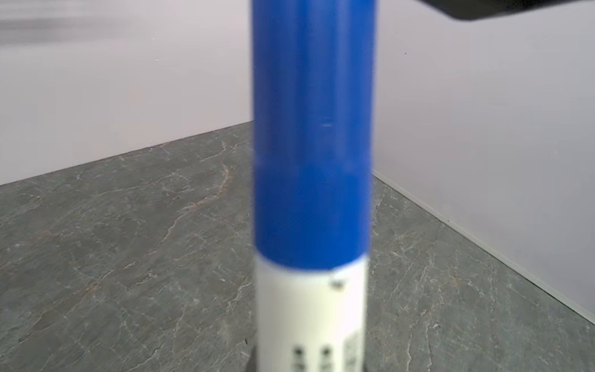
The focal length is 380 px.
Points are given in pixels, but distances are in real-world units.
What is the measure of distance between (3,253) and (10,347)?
111mm

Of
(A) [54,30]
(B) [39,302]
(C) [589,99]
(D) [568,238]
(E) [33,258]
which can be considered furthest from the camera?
(D) [568,238]

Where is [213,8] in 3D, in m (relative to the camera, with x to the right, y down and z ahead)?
(-0.131, -0.261, 0.575)

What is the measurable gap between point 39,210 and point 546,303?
65.0cm

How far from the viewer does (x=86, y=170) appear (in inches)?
21.00

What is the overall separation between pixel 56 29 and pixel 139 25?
102 millimetres

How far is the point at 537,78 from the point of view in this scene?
53.2cm

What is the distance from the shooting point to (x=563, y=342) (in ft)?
1.55

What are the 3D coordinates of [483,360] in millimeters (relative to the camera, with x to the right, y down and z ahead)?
(200, 174, 430)

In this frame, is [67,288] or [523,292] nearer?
[67,288]

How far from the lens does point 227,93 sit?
0.68m

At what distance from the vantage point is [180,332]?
38.3 cm

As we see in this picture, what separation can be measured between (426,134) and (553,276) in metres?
0.28

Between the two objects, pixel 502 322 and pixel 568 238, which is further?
pixel 568 238

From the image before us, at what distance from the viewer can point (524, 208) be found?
0.59 meters

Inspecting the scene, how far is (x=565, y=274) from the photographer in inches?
22.73

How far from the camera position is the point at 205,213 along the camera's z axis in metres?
0.52

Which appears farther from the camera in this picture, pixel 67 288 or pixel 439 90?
pixel 439 90

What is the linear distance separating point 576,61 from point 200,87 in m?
0.55

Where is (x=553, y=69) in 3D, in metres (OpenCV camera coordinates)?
(0.354, -0.152, 0.516)

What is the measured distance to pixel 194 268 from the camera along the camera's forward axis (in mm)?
445

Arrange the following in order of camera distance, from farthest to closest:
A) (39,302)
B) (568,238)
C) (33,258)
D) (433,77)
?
(433,77)
(568,238)
(33,258)
(39,302)

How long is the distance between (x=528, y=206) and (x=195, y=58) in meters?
0.56
